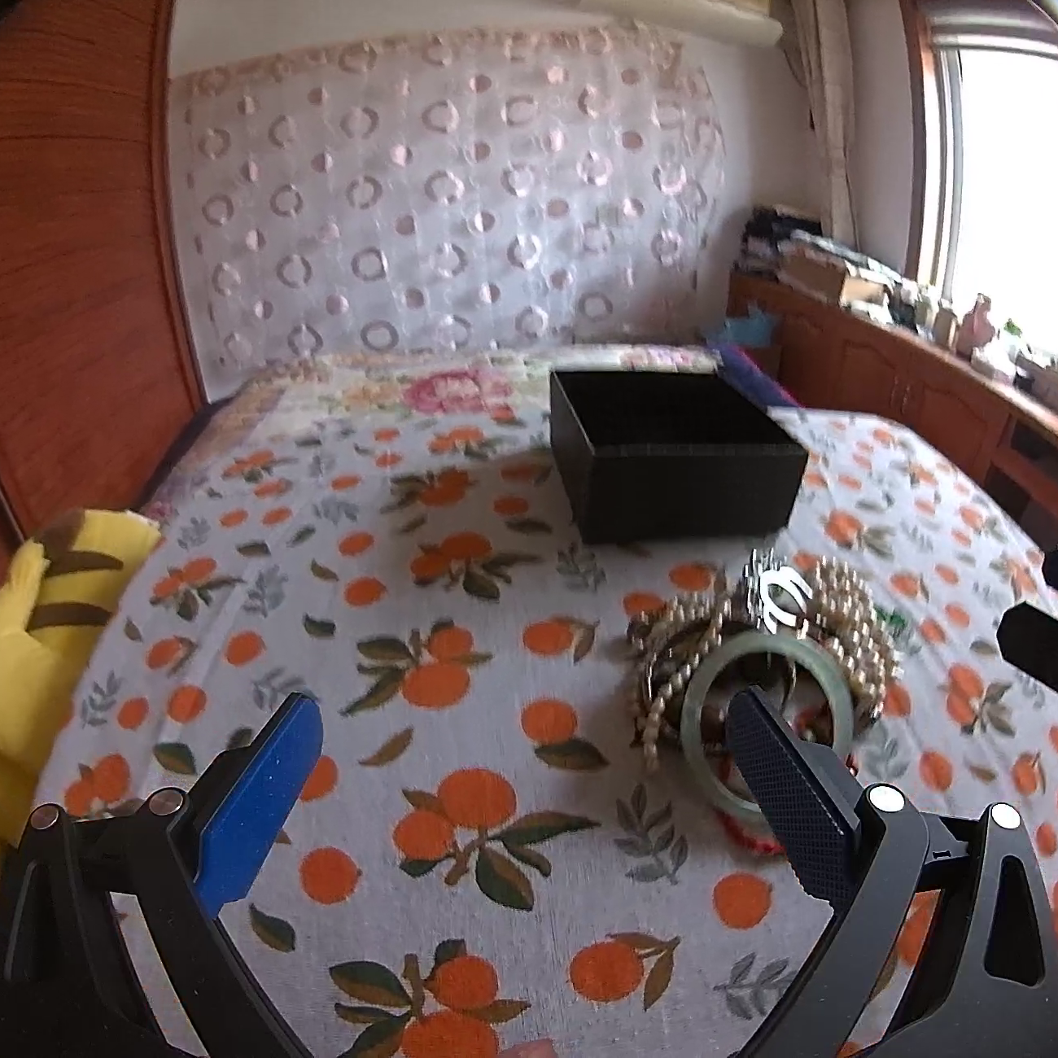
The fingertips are 0.056 m off the bed.
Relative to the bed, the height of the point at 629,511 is 0.023 m.
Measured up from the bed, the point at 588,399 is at 0.037 m.
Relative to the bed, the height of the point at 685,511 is 0.021 m.
